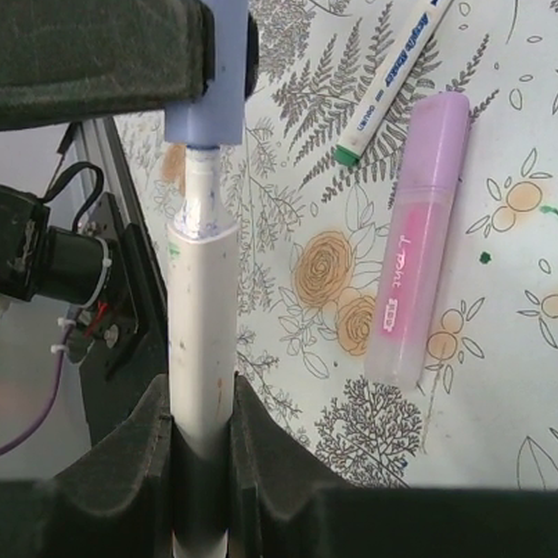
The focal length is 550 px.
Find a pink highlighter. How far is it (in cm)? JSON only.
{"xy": [441, 117], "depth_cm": 21.0}
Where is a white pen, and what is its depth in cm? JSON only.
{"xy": [382, 83], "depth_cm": 25.1}
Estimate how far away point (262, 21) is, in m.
0.37
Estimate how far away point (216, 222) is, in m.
0.09
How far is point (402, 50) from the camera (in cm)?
24.6
